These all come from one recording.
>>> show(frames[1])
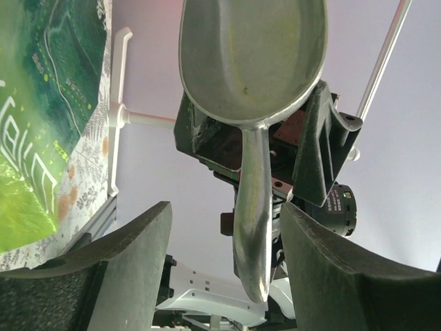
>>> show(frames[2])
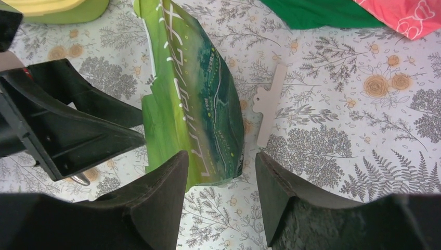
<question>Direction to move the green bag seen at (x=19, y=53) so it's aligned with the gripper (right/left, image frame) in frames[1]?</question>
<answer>right</answer>
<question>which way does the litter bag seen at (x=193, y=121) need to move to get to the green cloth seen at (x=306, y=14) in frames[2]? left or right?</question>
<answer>right</answer>
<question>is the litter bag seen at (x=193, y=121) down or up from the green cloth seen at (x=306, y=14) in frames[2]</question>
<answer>down</answer>
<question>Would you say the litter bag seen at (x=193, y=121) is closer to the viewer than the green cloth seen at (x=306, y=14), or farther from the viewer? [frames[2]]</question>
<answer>closer</answer>
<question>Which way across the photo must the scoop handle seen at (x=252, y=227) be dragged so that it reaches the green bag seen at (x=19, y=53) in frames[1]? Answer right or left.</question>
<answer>left</answer>
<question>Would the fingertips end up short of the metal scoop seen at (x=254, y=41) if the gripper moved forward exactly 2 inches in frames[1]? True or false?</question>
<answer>True.</answer>
